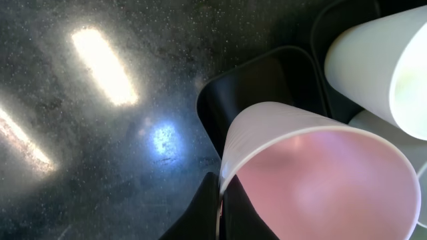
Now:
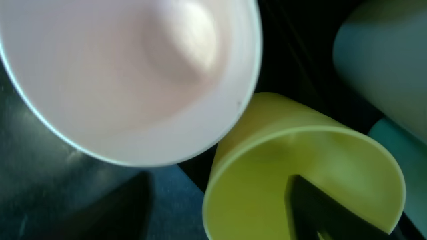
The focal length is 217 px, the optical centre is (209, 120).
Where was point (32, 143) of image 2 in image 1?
[102, 166]
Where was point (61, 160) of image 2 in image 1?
[123, 182]
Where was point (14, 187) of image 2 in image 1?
[70, 200]
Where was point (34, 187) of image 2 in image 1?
[89, 201]
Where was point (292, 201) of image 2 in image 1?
on the gripper
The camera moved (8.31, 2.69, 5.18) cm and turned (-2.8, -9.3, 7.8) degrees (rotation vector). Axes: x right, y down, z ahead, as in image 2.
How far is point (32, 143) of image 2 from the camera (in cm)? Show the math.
Same point in image 1: (102, 166)
Lens distortion: small
With the camera's turn undone = (102, 166) rotated by (2.8, 9.3, -7.8) degrees = (149, 163)
Parallax in x = 149 - 32 = 117 px
Pixels from centre = 149 - 209 = -60 px
Depth = (focal length · move right - pixels from centre · move ahead) / parallax = (217 · 8.31 - (-60) · 5.18) / 117 = (1803.27 - (-310.8)) / 117 = 2114.07 / 117 = 18.1 cm
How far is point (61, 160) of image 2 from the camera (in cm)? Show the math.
Same point in image 1: (123, 182)
Lens distortion: small
With the camera's turn undone = (123, 182) rotated by (2.8, 9.3, -7.8) degrees = (170, 176)
Parallax in x = 170 - 61 = 109 px
Pixels from centre = 170 - 209 = -39 px
Depth = (focal length · move right - pixels from centre · move ahead) / parallax = (217 · 8.31 - (-39) · 5.18) / 109 = (1803.27 - (-202.02)) / 109 = 2005.29 / 109 = 18.4 cm
